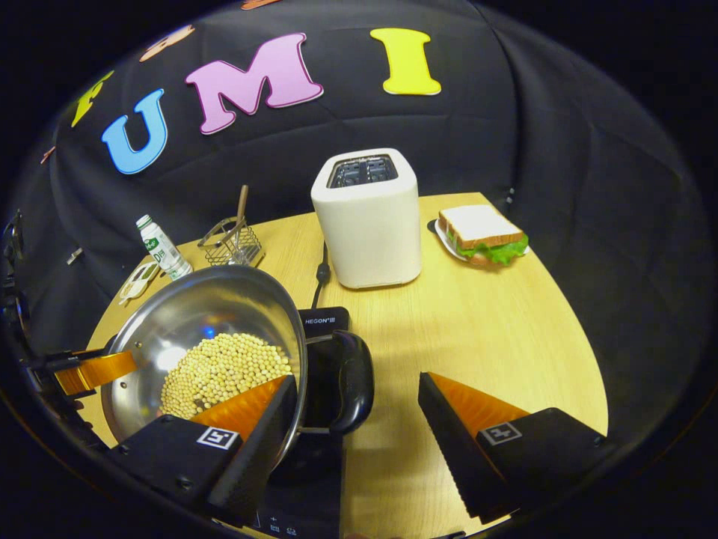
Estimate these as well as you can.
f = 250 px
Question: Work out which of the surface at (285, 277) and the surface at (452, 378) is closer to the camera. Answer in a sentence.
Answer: Of the surface at (285, 277) and the surface at (452, 378), the shallower in depth is the surface at (452, 378).

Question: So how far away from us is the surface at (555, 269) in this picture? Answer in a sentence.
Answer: The range from the camera to the surface at (555, 269) is 62.7 centimeters.

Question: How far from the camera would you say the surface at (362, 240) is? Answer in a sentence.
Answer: The distance from the camera to the surface at (362, 240) is 27.9 centimeters.

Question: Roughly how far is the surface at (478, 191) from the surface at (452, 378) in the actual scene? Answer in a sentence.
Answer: Measured point to point, the surface at (478, 191) and the surface at (452, 378) are 75.6 centimeters apart.

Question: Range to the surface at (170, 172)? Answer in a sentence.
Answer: The surface at (170, 172) sits 55.8 centimeters from the camera.

